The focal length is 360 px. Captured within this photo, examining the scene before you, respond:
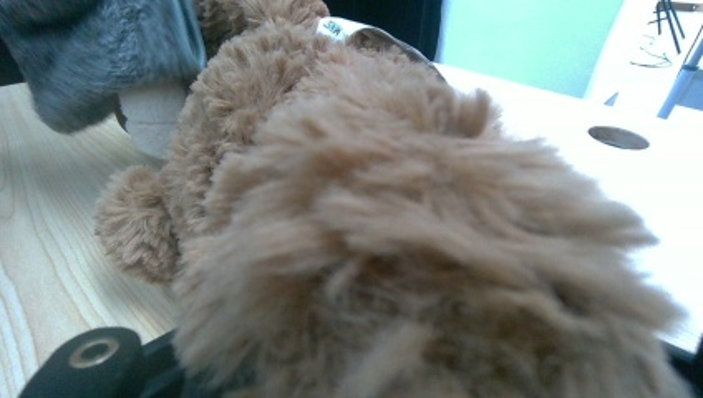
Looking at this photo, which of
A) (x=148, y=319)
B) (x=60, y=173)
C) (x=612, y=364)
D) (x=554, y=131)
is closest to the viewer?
(x=612, y=364)

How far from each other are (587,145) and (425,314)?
0.346 meters

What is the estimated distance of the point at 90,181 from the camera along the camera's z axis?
266 mm

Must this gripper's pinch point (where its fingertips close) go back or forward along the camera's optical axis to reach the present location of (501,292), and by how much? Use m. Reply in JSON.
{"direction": "back", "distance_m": 0.056}

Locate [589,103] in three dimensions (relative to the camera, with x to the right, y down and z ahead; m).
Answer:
(0.276, -0.110, 0.413)

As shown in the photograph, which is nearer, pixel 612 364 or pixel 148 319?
pixel 612 364

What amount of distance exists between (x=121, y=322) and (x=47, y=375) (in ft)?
0.409

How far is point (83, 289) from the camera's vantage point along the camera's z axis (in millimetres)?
184

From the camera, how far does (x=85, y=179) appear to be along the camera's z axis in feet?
0.876

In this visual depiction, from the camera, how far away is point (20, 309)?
17.4 cm

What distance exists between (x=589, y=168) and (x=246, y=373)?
32.2 cm

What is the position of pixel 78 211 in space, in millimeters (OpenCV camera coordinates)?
(-180, 9, 237)

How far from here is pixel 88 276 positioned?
0.630 ft

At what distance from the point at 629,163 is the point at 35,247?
435 millimetres

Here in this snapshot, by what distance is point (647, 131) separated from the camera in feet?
1.165

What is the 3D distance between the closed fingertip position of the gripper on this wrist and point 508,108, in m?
0.345

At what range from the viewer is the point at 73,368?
6.2cm

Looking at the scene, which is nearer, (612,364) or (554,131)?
(612,364)

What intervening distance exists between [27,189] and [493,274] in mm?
323

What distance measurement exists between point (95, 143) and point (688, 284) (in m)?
0.438

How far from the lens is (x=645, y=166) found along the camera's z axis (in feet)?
0.981

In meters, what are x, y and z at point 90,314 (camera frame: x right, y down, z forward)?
(-0.125, 0.056, 0.172)

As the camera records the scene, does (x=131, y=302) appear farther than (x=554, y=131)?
No

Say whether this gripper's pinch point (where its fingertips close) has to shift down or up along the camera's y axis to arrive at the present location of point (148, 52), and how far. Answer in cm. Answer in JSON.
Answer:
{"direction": "up", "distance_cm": 8.5}

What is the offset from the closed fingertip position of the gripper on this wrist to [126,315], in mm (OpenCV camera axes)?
(-116, 50, 59)

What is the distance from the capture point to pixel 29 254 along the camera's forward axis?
0.670 ft

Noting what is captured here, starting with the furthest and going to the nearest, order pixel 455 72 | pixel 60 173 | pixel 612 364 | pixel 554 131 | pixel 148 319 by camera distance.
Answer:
pixel 455 72
pixel 554 131
pixel 60 173
pixel 148 319
pixel 612 364
